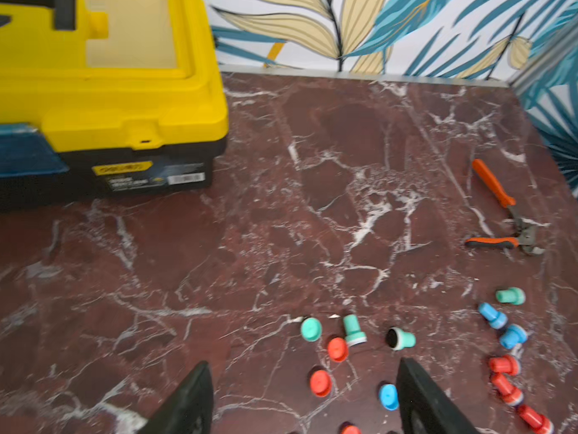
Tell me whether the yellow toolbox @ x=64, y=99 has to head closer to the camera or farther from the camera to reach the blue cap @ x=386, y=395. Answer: farther
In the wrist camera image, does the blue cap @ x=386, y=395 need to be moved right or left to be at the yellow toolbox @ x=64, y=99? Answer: left
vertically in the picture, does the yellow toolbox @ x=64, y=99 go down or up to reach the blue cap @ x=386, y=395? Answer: down
